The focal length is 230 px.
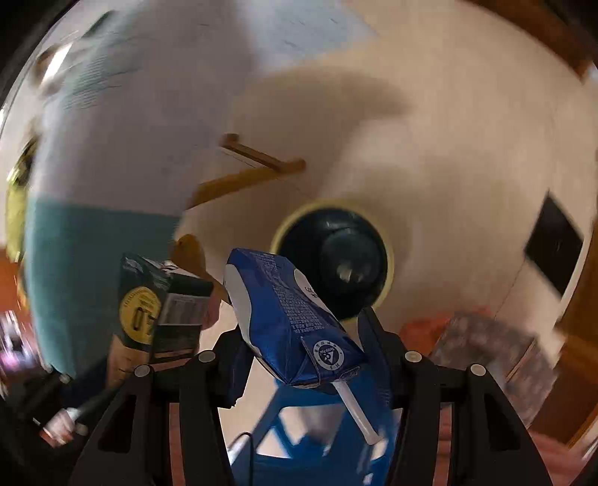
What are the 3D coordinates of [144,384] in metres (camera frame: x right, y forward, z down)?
(-0.053, 0.052, 0.042)

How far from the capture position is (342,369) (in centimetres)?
8.5

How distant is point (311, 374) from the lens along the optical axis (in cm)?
7.9

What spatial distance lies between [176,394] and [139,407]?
1.6 centimetres

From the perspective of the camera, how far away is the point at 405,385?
6.5 centimetres

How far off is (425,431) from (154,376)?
0.286ft

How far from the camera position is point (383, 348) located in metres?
0.08

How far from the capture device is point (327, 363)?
0.272 ft

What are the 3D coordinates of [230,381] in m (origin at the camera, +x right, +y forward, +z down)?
(-0.026, 0.066, 0.043)

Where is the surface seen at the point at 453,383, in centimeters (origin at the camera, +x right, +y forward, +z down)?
(5.1, 5.9, 4.5)

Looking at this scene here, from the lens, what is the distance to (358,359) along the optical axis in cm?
9.1

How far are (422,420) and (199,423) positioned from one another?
0.202 feet

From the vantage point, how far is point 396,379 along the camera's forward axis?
2.69 inches

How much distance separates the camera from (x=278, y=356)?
78 millimetres

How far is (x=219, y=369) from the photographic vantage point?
0.229 ft
